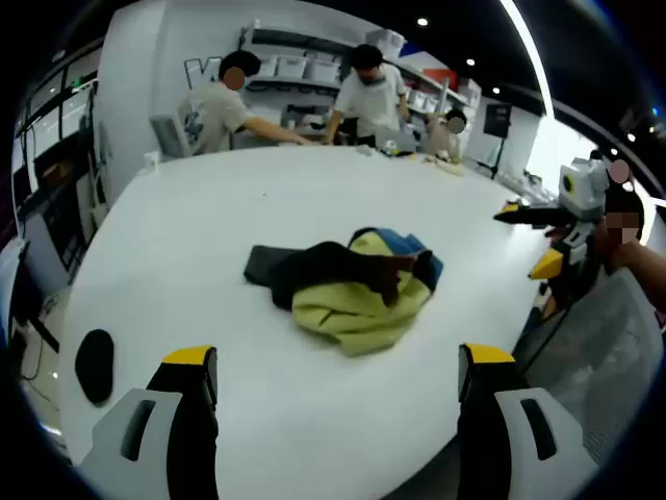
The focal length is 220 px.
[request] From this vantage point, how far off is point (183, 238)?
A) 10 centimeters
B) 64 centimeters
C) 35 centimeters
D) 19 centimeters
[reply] C) 35 centimeters
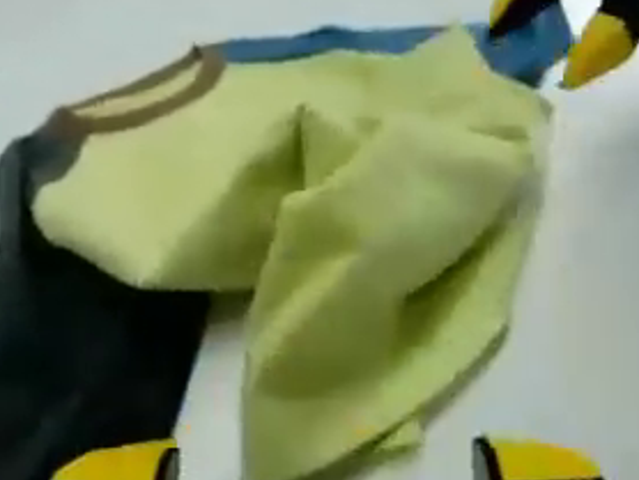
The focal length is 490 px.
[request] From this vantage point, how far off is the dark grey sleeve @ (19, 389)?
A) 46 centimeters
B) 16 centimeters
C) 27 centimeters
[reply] B) 16 centimeters
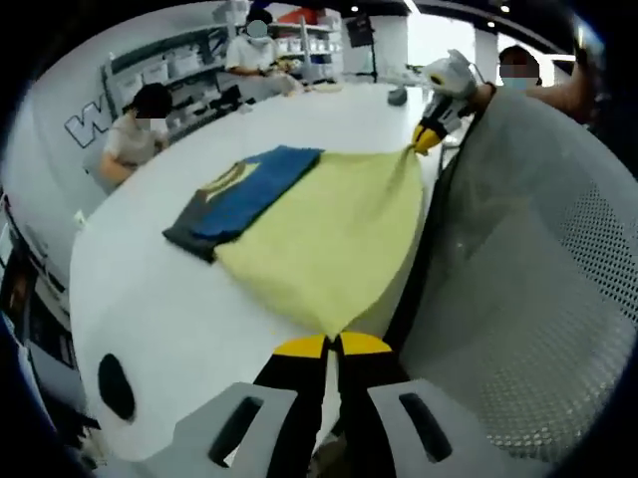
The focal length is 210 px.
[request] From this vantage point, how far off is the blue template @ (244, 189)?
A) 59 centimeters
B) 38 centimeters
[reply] B) 38 centimeters
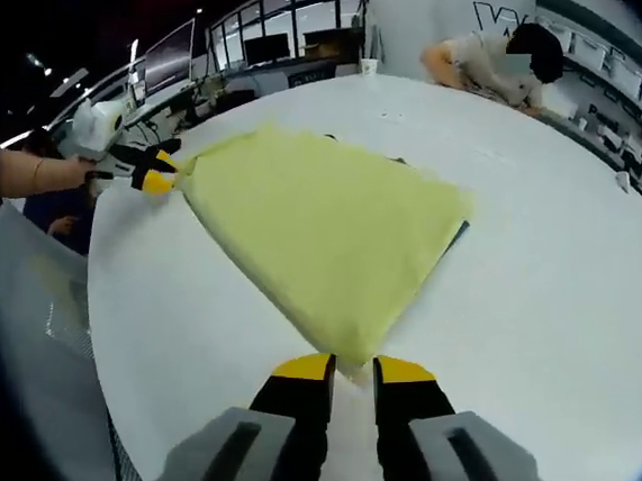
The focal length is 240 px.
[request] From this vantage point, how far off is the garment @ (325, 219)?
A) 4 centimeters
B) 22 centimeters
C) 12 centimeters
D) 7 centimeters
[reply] B) 22 centimeters
